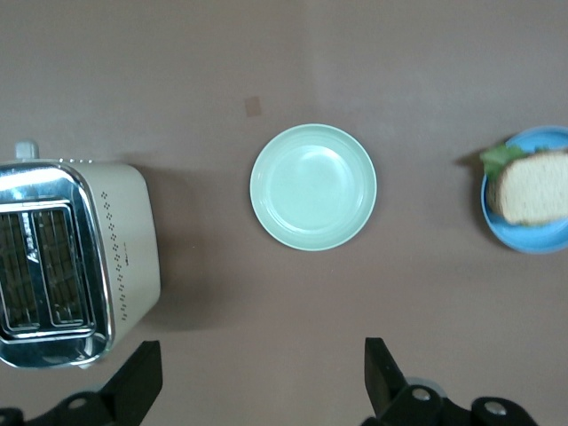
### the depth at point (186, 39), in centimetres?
Around 53.3 centimetres.

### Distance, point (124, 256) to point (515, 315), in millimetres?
Around 641 millimetres.

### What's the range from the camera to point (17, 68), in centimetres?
Around 53.8 centimetres.

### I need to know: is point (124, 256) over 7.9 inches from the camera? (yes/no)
Yes.

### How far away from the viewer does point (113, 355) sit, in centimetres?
Around 60.6 centimetres.

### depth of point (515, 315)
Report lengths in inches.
Around 23.4 inches.

